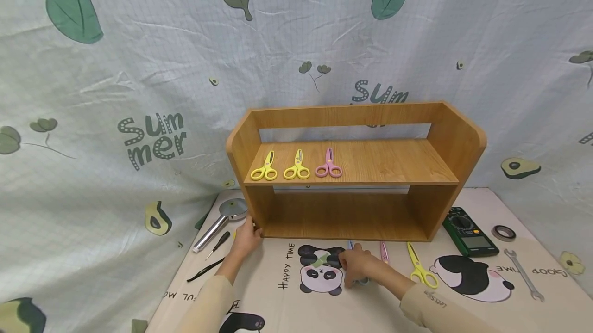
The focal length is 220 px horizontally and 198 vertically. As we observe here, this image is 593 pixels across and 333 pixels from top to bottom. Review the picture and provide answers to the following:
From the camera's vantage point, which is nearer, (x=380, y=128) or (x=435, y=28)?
(x=435, y=28)

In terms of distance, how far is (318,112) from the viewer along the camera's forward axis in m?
0.578

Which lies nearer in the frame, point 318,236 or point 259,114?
point 259,114

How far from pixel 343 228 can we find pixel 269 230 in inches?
8.99

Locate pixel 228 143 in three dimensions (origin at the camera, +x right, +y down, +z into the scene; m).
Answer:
(-0.148, -0.056, 0.468)

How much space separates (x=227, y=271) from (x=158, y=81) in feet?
1.510

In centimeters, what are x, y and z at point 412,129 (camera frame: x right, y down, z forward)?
(32.8, -12.2, 64.1)

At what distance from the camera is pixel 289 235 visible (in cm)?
67.3

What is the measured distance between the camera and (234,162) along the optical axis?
1.590ft

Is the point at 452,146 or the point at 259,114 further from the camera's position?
the point at 259,114

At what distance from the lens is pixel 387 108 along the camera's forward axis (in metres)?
0.563

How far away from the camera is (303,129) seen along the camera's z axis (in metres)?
0.652

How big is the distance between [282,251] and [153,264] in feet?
1.045

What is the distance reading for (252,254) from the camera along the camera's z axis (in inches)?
25.09

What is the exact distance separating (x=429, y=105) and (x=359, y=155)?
0.213 metres

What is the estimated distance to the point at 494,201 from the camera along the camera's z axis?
0.719 m

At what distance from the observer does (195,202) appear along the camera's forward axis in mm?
693

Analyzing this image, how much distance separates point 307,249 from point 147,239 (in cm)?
39.8

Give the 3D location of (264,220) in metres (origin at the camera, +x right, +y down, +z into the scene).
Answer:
(-0.112, 0.190, 0.715)

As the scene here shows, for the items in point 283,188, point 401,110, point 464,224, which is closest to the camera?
point 401,110

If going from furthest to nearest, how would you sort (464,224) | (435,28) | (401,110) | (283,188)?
(283,188) > (464,224) > (401,110) > (435,28)

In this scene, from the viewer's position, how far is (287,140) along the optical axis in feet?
2.177

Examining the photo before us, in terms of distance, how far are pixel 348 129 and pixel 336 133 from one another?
3.8 centimetres
